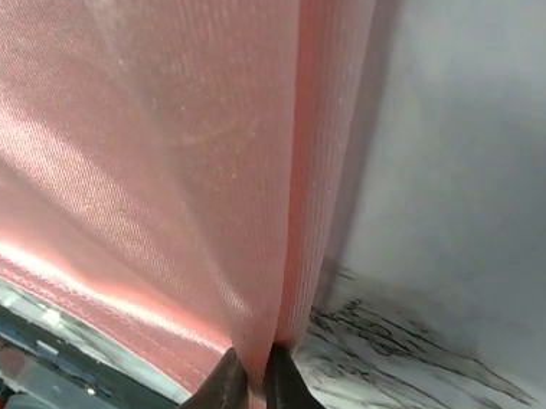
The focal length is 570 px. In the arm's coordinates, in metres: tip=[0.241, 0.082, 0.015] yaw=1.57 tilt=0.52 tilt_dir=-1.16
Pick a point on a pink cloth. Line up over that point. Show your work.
Pink cloth: pixel (107, 120)
Spot straight below the gripper: (265, 347)
Offset right in the image ≈ -0.027 m
Offset up in the image ≈ 0.071 m
Image right, in the arm's axes = (cos(yaw), sin(yaw)) = (cos(1.57), sin(1.57)) = (0.001, 1.000)
Image up, in the arm's axes = (-sin(yaw), cos(yaw)) = (-1.000, 0.001)
Move = offset right × image right + offset up × image up = -0.027 × (0.001, 1.000) + 0.071 × (-1.000, 0.001) = (-0.071, -0.027) m
New position = tip + move = (0.241, 0.082) + (-0.071, -0.027) = (0.170, 0.055) m
Distance to move = √((-0.071)² + (-0.027)²) = 0.076 m
Lined up to begin with (within 0.02 m)? 0.076 ≥ 0.02, so no
